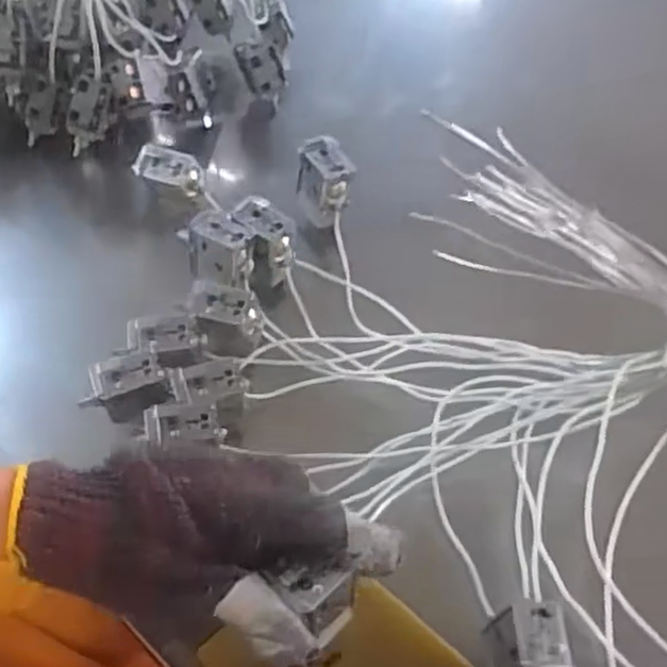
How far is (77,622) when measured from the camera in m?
0.50

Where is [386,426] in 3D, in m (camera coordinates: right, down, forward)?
(0.031, 0.060, 0.478)

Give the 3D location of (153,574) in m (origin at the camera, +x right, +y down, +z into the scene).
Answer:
(-0.073, 0.098, 0.289)

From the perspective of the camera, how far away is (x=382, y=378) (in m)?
0.48

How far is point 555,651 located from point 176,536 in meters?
0.18

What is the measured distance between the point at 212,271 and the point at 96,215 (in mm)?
161

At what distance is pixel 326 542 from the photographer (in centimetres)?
32.5

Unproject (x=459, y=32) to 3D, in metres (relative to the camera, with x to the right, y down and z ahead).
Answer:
(0.260, -0.643, 1.882)

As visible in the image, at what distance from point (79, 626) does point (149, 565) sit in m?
0.27

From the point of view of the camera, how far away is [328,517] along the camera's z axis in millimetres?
320

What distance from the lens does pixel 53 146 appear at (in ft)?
2.04

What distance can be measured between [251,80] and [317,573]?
0.43 m

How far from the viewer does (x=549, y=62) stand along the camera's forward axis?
76.32 inches

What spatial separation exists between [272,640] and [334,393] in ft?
0.70

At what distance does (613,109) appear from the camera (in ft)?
6.56

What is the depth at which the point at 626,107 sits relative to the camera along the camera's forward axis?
1993 mm

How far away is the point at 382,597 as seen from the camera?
0.39 metres

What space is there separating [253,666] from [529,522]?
0.17 m
